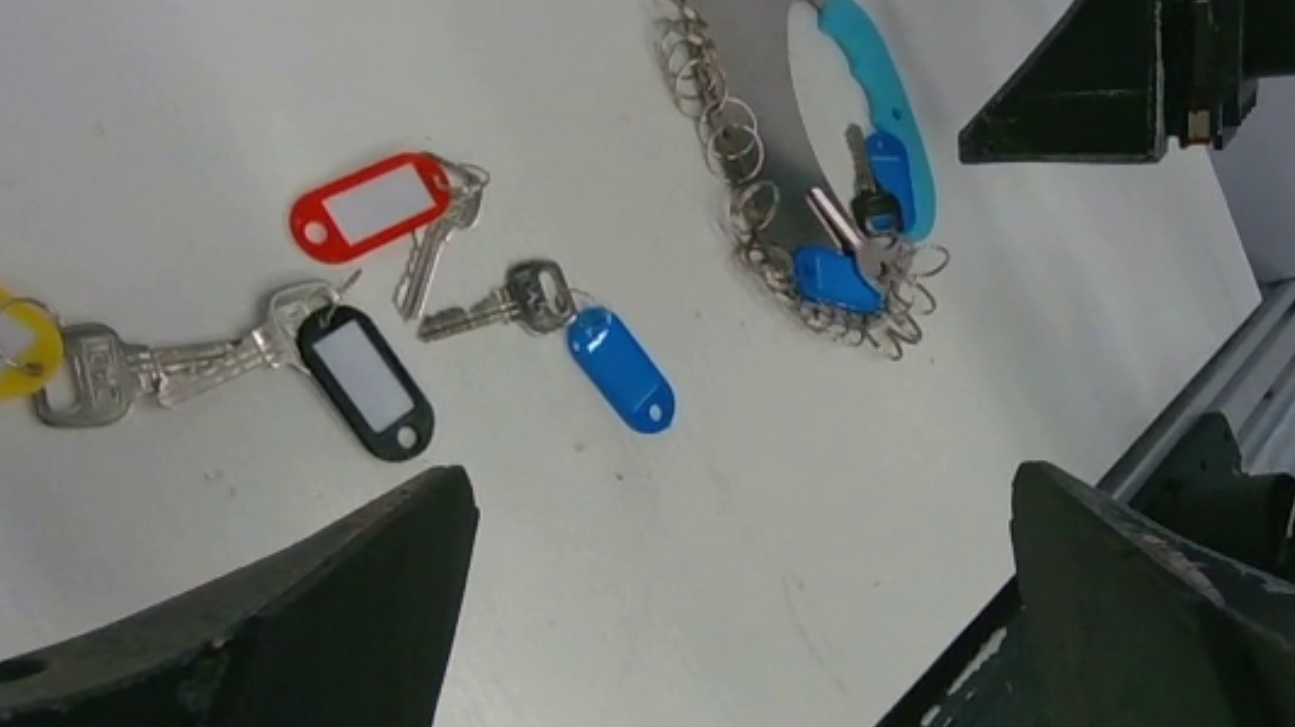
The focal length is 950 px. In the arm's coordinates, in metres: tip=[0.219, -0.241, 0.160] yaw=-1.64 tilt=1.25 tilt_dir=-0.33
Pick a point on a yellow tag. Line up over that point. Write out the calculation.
Yellow tag: pixel (27, 338)
Going straight down, the gripper lands at: (405, 551)
Offset right in the picture ≈ -0.093 m
Offset up in the picture ≈ 0.044 m
Picture right, in the arm's axes = (cos(yaw), sin(yaw)) = (cos(-1.64), sin(-1.64)) = (-0.069, -0.998)
Picture up, in the arm's axes = (-sin(yaw), cos(yaw)) = (0.998, -0.069)
Move = offset right × picture right + offset up × picture up = -0.093 × (-0.069, -0.998) + 0.044 × (0.998, -0.069) = (0.050, 0.090) m
Goal = tip + move = (0.219, -0.241) + (0.050, 0.090) = (0.269, -0.151) m
Length of the move = √(0.050² + 0.090²) = 0.103 m
Already lined up (within 0.02 m)? 0.103 ≥ 0.02, so no
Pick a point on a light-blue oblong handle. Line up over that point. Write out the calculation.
Light-blue oblong handle: pixel (847, 25)
Going straight down, the gripper lands at: (405, 551)
Offset right in the picture ≈ 0.172 m
Offset up in the picture ≈ 0.240 m
Picture right, in the arm's axes = (cos(yaw), sin(yaw)) = (cos(-1.64), sin(-1.64)) = (-0.069, -0.998)
Picture up, in the arm's axes = (-sin(yaw), cos(yaw)) = (0.998, -0.069)
Move = offset right × picture right + offset up × picture up = 0.172 × (-0.069, -0.998) + 0.240 × (0.998, -0.069) = (0.228, -0.188) m
Goal = tip + move = (0.219, -0.241) + (0.228, -0.188) = (0.447, -0.429) m
Length of the move = √(0.228² + (-0.188)²) = 0.296 m
Already lined up (within 0.02 m)? 0.296 ≥ 0.02, so no
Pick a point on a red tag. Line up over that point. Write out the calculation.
Red tag: pixel (362, 212)
Going straight down, the gripper lands at: (405, 551)
Offset right in the picture ≈ -0.024 m
Offset up in the picture ≈ 0.095 m
Picture right, in the arm's axes = (cos(yaw), sin(yaw)) = (cos(-1.64), sin(-1.64)) = (-0.069, -0.998)
Picture up, in the arm's axes = (-sin(yaw), cos(yaw)) = (0.998, -0.069)
Move = offset right × picture right + offset up × picture up = -0.024 × (-0.069, -0.998) + 0.095 × (0.998, -0.069) = (0.096, 0.017) m
Goal = tip + move = (0.219, -0.241) + (0.096, 0.017) = (0.315, -0.224) m
Length of the move = √(0.096² + 0.017²) = 0.097 m
Already lined up (within 0.02 m)? 0.097 ≥ 0.02, so no
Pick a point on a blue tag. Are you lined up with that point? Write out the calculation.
Blue tag: pixel (605, 345)
Going straight down, the gripper lands at: (405, 551)
Offset right in the picture ≈ 0.057 m
Offset up in the picture ≈ 0.070 m
Picture right, in the arm's axes = (cos(yaw), sin(yaw)) = (cos(-1.64), sin(-1.64)) = (-0.069, -0.998)
Picture up, in the arm's axes = (-sin(yaw), cos(yaw)) = (0.998, -0.069)
Move = offset right × picture right + offset up × picture up = 0.057 × (-0.069, -0.998) + 0.070 × (0.998, -0.069) = (0.066, -0.062) m
Goal = tip + move = (0.219, -0.241) + (0.066, -0.062) = (0.285, -0.303) m
Length of the move = √(0.066² + (-0.062)²) = 0.091 m
Lined up (within 0.02 m)? 0.091 ≥ 0.02, so no
